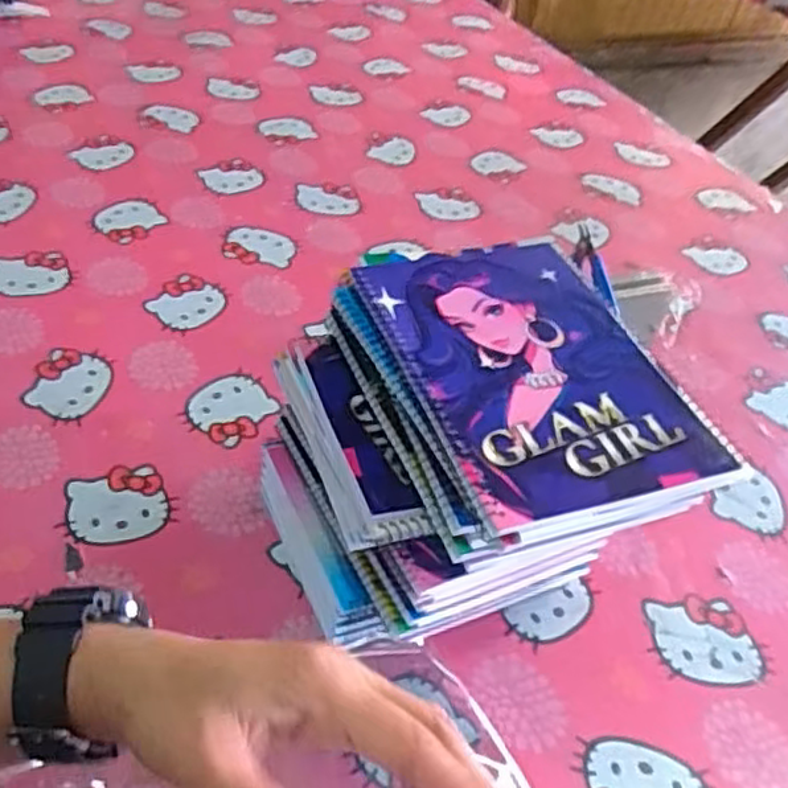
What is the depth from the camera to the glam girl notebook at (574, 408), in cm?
47.3
